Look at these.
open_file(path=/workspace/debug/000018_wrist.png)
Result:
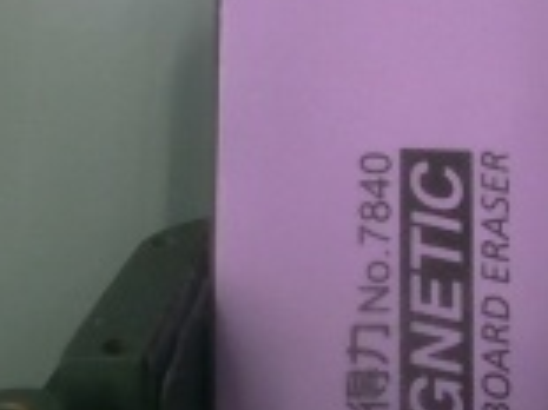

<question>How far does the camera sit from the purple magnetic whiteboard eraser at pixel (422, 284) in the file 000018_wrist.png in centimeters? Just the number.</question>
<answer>7.7</answer>
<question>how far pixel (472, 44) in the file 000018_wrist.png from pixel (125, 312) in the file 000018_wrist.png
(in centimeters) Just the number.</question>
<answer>4.5</answer>
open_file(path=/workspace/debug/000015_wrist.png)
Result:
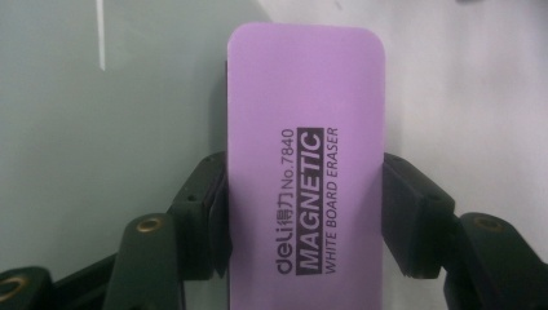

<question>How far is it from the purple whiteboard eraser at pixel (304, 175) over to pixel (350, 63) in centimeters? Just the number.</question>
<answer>3.5</answer>
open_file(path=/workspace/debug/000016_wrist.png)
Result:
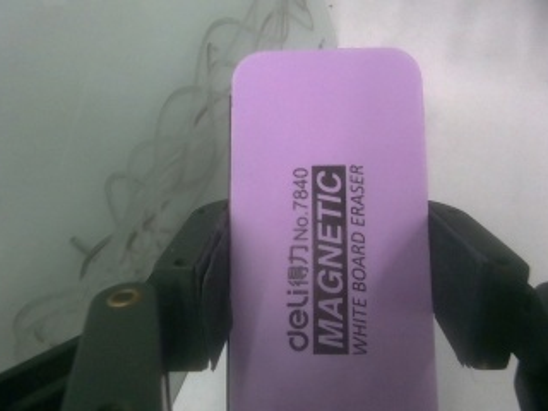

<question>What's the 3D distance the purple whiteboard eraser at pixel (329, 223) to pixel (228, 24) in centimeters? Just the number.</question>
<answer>10.0</answer>
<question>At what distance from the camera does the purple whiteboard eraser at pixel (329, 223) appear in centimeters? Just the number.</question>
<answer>7.9</answer>
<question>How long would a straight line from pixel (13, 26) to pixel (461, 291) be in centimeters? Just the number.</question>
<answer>11.1</answer>
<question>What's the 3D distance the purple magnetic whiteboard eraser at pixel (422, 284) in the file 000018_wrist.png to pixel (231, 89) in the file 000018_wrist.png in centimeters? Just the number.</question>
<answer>2.8</answer>
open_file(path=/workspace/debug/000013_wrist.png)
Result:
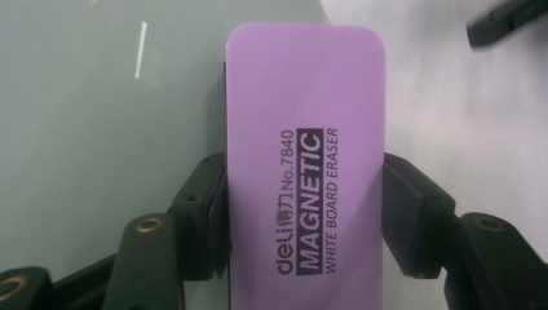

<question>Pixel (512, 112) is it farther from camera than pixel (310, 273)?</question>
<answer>yes</answer>
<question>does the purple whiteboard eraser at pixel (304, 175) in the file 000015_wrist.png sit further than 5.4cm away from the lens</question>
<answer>yes</answer>
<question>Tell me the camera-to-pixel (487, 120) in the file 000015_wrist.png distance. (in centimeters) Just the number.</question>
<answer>15.0</answer>
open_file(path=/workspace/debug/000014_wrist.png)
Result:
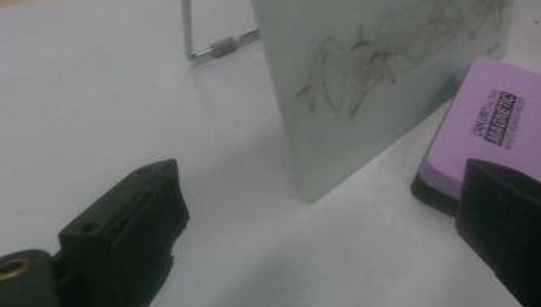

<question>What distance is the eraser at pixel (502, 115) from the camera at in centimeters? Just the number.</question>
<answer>17.0</answer>
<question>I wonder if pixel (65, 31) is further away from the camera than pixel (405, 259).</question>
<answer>yes</answer>
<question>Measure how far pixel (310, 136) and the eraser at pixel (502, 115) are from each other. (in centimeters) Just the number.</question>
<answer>10.9</answer>
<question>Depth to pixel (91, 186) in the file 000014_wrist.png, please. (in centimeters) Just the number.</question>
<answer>18.0</answer>
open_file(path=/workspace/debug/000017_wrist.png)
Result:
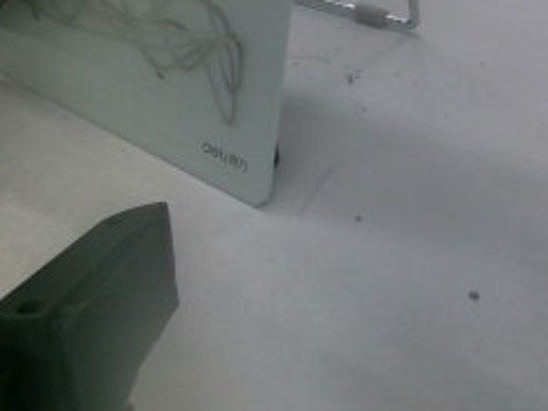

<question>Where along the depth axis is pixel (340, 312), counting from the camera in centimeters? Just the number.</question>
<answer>14.3</answer>
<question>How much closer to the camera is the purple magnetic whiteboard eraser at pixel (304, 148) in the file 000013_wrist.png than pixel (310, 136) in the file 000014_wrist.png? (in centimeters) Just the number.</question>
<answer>7.4</answer>
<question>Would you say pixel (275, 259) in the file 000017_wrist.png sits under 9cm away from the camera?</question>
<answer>no</answer>
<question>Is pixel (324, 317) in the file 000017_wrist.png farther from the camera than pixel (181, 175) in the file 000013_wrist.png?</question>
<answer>yes</answer>
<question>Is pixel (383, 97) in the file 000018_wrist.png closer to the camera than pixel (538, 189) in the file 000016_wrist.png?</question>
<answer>yes</answer>
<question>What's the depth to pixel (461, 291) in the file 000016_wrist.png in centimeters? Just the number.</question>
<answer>7.1</answer>
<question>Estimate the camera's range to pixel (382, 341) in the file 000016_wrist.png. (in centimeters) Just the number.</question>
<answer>7.7</answer>
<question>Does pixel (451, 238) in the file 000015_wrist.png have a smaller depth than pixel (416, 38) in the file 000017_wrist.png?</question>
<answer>yes</answer>
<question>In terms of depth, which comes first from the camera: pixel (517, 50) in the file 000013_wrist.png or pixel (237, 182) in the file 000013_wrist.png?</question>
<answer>pixel (237, 182) in the file 000013_wrist.png</answer>
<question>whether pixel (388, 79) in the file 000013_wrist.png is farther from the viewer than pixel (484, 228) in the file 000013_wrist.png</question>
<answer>yes</answer>
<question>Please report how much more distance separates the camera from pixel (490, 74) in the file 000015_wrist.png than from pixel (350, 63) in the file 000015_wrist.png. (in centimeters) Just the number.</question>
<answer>7.9</answer>
